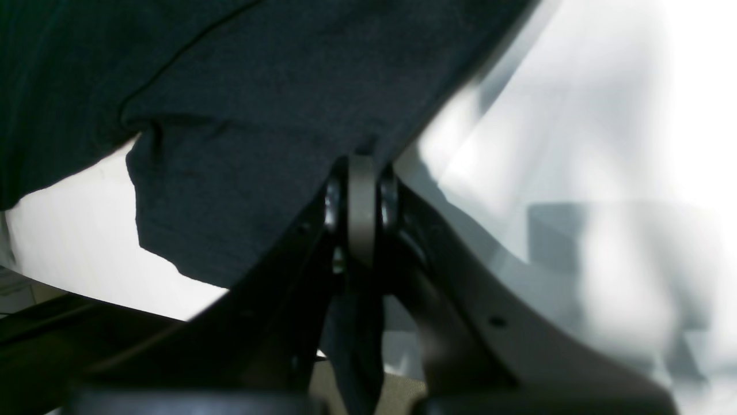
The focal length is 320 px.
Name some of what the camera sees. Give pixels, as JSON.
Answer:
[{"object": "sleeve", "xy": [242, 144]}]

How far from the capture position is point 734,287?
3.65 inches
